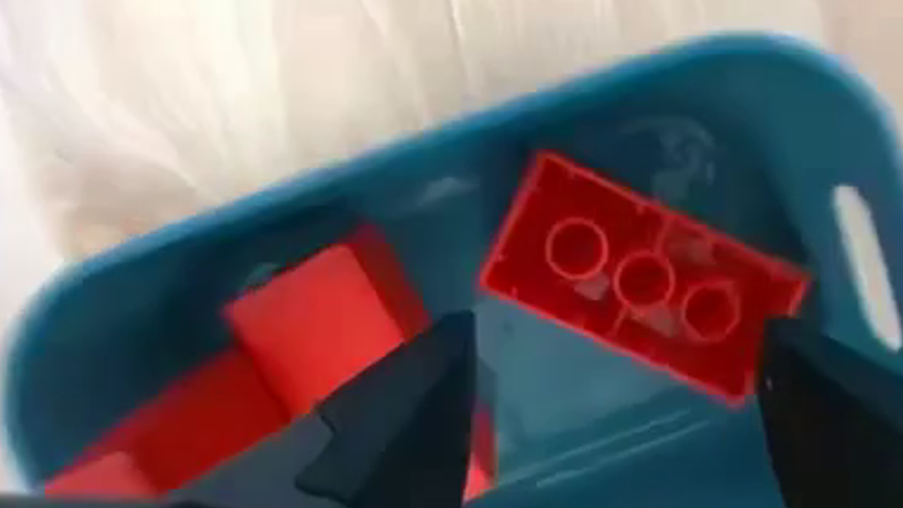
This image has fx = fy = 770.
If I wanted my jaws lined up with the slate-blue bin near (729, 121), how far would I slide sideways? [centimeters] Leave out the unit. Positive means right. Answer: +4.0
depth of the slate-blue bin
[centimeters] Leave out the unit. Answer: 20.9
